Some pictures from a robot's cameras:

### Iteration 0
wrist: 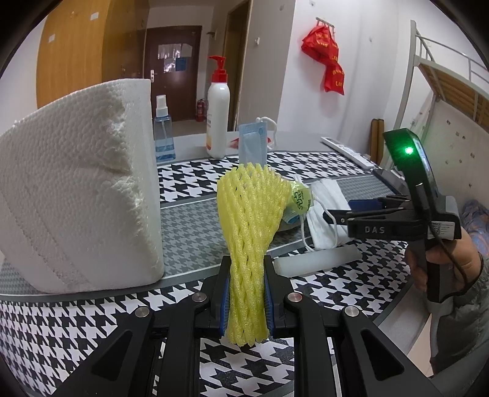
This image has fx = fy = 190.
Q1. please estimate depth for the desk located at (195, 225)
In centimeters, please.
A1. 21.4

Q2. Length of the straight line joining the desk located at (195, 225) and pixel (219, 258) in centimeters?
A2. 5.4

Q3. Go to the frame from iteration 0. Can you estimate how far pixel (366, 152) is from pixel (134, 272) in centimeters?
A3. 258.0


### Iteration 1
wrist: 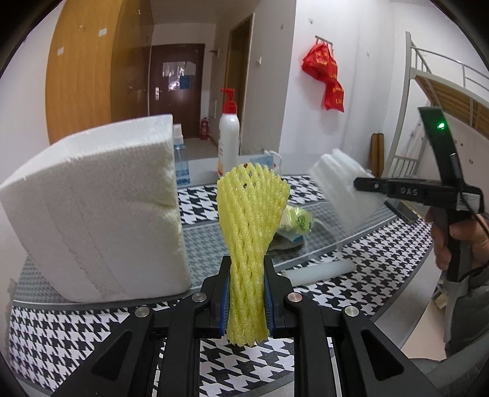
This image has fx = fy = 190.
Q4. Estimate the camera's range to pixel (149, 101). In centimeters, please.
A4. 277.4


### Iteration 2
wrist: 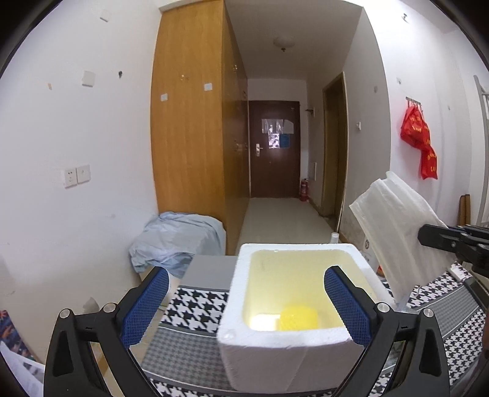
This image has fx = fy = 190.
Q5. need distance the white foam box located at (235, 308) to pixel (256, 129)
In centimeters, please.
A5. 379.5

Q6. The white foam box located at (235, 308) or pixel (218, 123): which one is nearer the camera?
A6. white foam box located at (235, 308)

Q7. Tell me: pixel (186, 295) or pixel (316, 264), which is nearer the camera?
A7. pixel (316, 264)

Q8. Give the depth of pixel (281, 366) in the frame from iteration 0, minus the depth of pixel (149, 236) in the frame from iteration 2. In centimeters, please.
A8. -105.9

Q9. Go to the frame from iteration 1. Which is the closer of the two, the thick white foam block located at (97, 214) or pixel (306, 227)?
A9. thick white foam block located at (97, 214)

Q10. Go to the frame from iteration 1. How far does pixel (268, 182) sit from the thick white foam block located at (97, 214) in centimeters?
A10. 12.1

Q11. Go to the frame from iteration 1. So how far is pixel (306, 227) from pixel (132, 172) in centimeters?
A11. 19.5

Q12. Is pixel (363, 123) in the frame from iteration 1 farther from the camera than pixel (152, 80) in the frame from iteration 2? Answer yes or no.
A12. yes

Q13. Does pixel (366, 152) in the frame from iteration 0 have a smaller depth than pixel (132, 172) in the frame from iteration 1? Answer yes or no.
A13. no

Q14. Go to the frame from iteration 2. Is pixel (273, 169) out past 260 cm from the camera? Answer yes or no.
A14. yes

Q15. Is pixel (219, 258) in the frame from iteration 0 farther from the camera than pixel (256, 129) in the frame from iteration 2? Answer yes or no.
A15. no

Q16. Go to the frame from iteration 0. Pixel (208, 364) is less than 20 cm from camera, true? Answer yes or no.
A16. yes

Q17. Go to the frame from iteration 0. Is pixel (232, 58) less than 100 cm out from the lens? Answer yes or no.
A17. no

